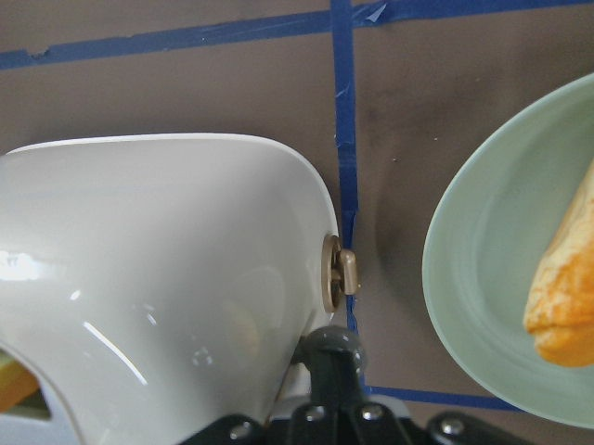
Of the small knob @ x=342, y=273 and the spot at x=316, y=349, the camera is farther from the small knob @ x=342, y=273.
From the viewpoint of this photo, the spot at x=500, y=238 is 23.0 cm away.
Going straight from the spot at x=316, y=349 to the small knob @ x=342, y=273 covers 5.8 cm.
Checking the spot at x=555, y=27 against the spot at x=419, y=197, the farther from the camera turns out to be the spot at x=419, y=197.
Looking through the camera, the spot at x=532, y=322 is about 21.8 cm away.
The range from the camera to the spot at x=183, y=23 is 22.8 cm.
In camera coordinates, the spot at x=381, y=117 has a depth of 22.4 cm.
